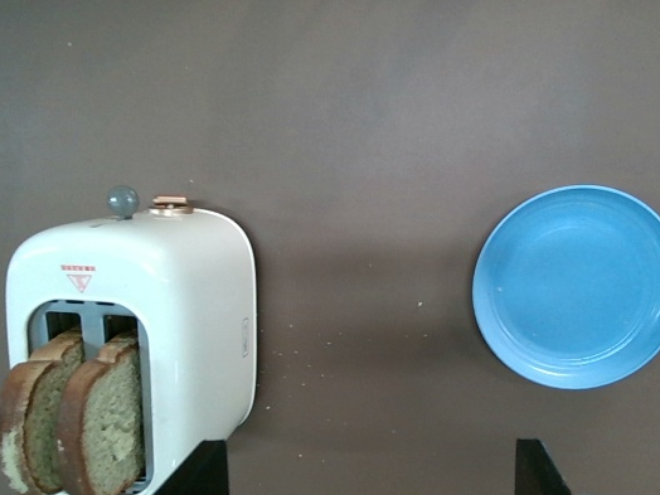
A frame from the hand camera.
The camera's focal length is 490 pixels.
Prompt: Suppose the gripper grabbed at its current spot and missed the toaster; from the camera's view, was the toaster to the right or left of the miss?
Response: left

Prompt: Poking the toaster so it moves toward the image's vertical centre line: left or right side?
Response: left

